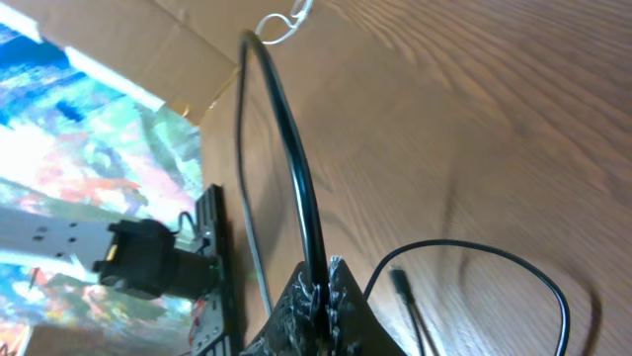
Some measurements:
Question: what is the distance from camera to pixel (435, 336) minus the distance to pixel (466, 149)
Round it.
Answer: -5 cm

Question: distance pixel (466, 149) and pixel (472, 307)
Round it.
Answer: 14 cm

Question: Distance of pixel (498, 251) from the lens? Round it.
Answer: 25 cm

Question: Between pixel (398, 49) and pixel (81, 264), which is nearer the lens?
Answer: Pixel (81, 264)

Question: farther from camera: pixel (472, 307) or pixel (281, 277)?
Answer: Pixel (281, 277)

